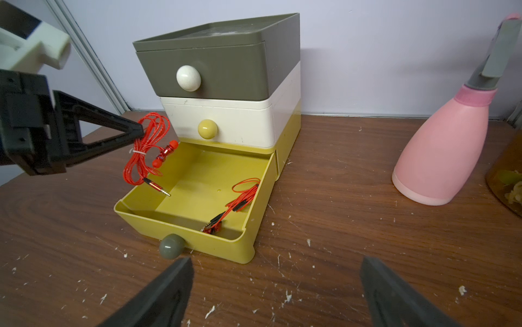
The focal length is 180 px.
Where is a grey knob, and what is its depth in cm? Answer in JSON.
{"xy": [173, 243], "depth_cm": 23.3}
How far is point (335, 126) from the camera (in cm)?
46.4
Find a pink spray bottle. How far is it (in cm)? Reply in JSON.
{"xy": [439, 156], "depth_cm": 23.4}
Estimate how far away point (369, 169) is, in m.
0.344
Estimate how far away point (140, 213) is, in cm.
29.4
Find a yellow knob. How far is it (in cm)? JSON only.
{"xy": [207, 127], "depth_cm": 27.9}
